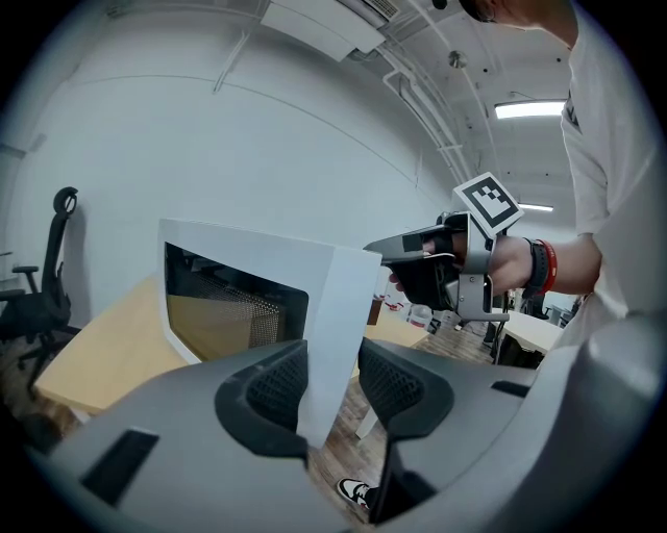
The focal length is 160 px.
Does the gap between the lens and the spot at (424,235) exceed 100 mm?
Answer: yes
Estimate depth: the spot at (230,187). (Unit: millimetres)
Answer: approx. 976 mm
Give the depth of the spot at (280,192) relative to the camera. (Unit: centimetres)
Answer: approx. 119.0 cm
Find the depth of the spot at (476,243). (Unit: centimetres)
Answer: approx. 12.5 cm
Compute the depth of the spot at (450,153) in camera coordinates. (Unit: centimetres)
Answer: approx. 196.7 cm
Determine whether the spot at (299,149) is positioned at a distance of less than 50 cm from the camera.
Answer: no
